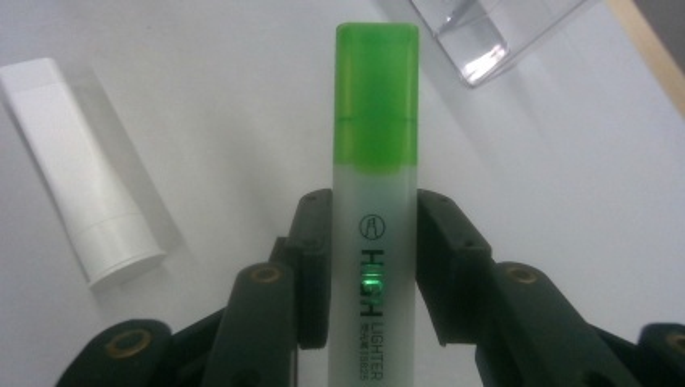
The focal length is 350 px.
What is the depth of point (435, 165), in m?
0.20
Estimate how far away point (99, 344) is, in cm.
5.4
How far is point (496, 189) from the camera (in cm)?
21.4
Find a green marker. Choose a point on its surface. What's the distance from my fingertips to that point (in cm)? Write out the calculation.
Where the fingertips would meet: pixel (369, 214), depth ≈ 11.2 cm
Green marker: pixel (377, 55), depth ≈ 7.7 cm
Ahead = object depth - fingertip depth = 7.7 - 11.2 = -3.5 cm
Right of the fingertips ≈ -0.1 cm
Down from the fingertips ≈ -3.7 cm
Straight-line distance = √(ahead² + right² + down²) = √((-3.5)² + (-0.1)² + (-3.7)²) = 5.1 cm
